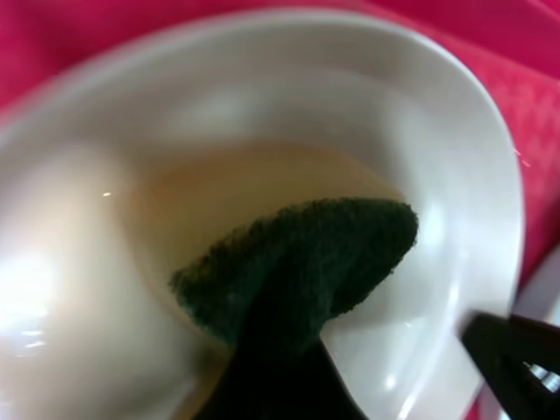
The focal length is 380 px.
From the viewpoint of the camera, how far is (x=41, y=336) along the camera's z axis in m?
0.075

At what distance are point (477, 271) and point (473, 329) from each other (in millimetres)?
23

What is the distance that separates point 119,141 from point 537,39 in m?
0.132

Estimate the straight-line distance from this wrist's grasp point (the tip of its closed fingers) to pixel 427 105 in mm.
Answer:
77

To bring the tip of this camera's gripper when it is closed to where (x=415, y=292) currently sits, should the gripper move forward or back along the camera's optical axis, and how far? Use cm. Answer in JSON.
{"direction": "forward", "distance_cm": 4.4}

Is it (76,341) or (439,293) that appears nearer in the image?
(76,341)

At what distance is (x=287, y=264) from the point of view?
8.0 centimetres

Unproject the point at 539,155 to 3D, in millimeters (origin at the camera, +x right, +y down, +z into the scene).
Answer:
(114, -24, 164)

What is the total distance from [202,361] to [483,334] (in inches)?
4.31

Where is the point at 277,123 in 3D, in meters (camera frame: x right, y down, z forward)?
(-0.001, -0.020, 0.088)

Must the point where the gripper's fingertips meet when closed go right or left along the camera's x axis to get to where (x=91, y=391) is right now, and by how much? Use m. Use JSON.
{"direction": "left", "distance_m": 0.042}

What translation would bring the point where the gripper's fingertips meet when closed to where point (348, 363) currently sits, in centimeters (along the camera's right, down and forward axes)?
(2.4, 2.0, 3.7)

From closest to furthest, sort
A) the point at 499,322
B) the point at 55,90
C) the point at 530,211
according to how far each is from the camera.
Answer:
the point at 55,90, the point at 499,322, the point at 530,211

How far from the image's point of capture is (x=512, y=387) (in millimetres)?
133

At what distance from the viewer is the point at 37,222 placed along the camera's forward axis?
6.9cm

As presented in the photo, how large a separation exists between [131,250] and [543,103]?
0.539ft

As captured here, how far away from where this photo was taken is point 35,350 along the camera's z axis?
0.246ft

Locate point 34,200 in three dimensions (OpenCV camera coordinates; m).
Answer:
(-0.044, -0.002, 0.068)

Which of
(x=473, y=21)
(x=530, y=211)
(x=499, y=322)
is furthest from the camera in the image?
(x=530, y=211)

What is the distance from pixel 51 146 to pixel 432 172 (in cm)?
10.4

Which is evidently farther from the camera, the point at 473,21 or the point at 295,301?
the point at 473,21

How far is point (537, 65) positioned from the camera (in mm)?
139

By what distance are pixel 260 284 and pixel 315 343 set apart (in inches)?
0.68

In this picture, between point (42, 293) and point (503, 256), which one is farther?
point (503, 256)

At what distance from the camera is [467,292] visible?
5.94 inches

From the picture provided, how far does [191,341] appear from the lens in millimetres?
91

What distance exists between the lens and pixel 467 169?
0.418ft
